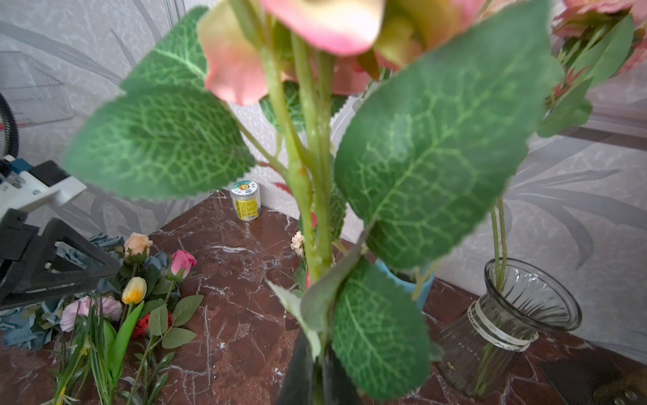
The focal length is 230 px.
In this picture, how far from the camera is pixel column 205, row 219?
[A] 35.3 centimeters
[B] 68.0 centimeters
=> B
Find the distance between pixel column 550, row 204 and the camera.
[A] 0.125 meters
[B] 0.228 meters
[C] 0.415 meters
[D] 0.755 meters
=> C
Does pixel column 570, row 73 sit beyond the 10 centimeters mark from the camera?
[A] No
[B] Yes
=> B
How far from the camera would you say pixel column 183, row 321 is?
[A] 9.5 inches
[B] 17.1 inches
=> B
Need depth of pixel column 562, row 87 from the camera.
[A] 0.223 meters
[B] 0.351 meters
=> A
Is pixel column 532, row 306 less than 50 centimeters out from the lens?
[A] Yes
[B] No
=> A
